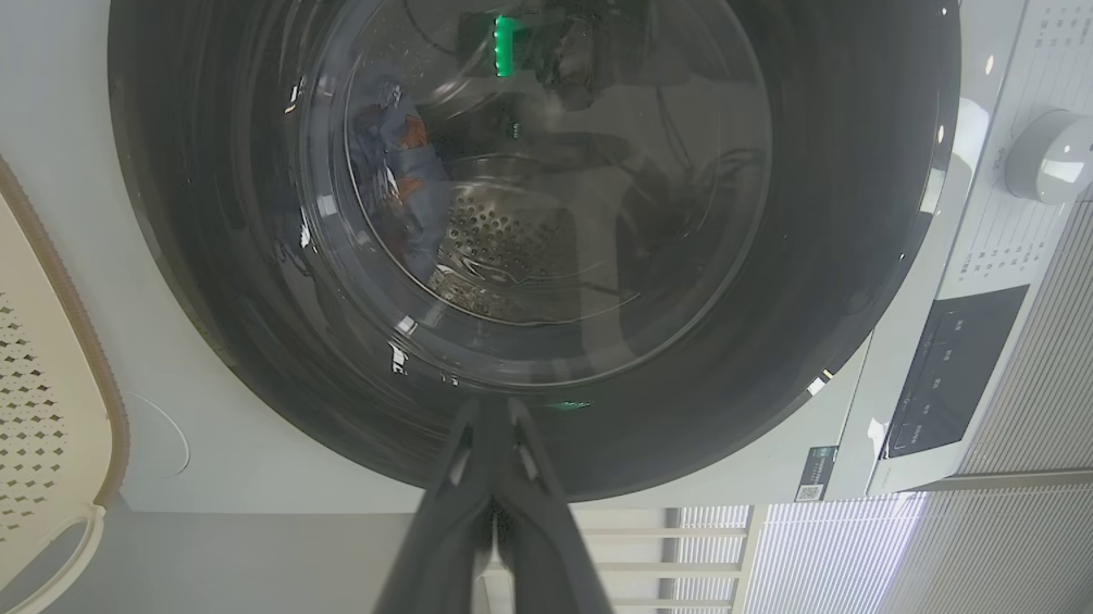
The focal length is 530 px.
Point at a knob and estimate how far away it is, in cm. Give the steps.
Position in the image: (1056, 159)
Edges: (1044, 203), (1069, 112)
Apparent size = √((1069 - 1044)² + (203 - 112)²) = 94 px
Real size ≈ 5.6 cm
Depth = focal length × real size / apparent size = 530 × 5.6 / 94 = 31.6 cm
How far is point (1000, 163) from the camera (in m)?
0.33
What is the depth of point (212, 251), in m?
0.34
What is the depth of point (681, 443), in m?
0.40
